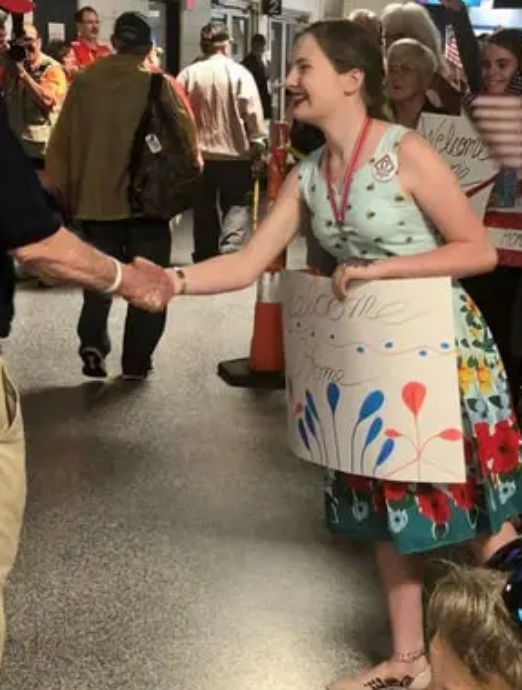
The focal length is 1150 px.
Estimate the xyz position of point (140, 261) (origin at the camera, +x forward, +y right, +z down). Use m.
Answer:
(2.72, -0.28, -0.19)

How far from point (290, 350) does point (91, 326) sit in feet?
9.52

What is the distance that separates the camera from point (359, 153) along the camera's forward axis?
102 inches

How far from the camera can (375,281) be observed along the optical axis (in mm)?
2577

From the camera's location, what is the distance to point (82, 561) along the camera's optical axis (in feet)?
11.8

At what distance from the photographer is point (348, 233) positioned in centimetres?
264

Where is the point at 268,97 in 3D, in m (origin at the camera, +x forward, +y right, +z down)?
(9.60, 0.07, -2.05)

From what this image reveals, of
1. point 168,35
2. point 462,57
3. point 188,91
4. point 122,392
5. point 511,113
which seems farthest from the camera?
point 168,35

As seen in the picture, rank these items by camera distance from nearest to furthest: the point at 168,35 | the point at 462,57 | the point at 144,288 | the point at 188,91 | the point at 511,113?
1. the point at 144,288
2. the point at 511,113
3. the point at 462,57
4. the point at 188,91
5. the point at 168,35

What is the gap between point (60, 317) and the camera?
7033 millimetres

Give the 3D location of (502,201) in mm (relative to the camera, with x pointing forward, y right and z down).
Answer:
(3746, 798, -474)

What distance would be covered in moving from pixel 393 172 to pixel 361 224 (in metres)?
0.14

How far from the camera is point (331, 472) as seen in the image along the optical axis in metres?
2.81

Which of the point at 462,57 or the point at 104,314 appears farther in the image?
the point at 104,314

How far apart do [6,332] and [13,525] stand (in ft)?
1.36

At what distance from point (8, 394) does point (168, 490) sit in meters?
1.85

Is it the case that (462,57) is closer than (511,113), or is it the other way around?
(511,113)

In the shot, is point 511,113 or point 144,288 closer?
point 144,288

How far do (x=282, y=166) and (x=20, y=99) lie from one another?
2.99 meters

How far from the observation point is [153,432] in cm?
491

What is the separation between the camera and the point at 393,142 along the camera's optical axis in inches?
101

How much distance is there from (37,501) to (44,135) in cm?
423

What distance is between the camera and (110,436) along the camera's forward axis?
15.8 ft
